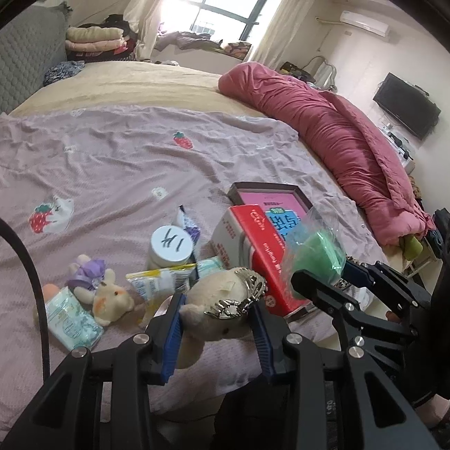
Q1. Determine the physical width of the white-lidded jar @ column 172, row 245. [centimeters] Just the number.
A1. 5.0

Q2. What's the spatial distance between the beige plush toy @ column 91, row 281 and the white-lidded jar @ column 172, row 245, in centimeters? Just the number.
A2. 12.2

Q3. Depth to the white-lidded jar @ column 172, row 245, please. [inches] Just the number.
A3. 9.2

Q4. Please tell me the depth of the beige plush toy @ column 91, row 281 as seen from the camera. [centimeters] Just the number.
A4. 23.6

